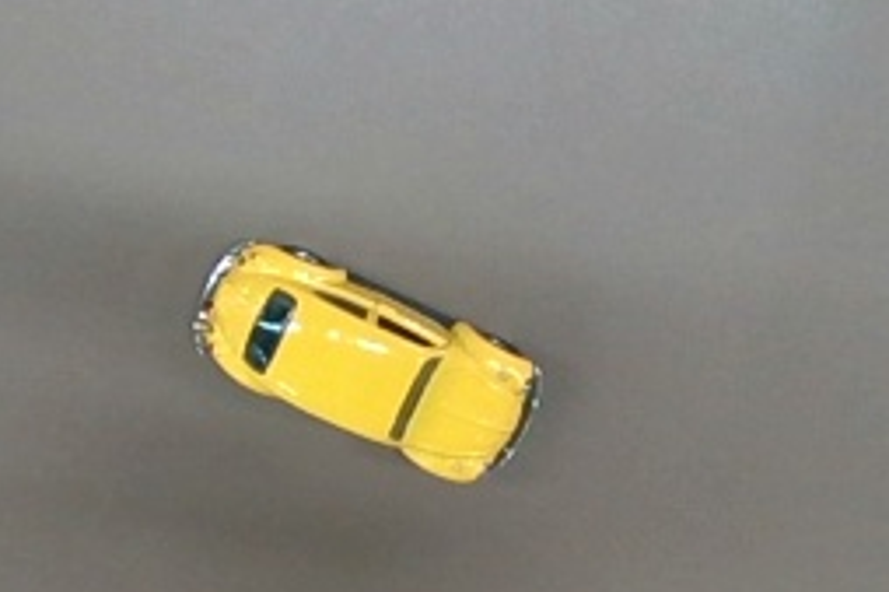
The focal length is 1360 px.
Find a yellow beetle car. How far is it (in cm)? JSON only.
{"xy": [320, 341], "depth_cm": 40.6}
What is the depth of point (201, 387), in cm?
44.9
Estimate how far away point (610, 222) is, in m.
0.433
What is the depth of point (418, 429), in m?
0.417
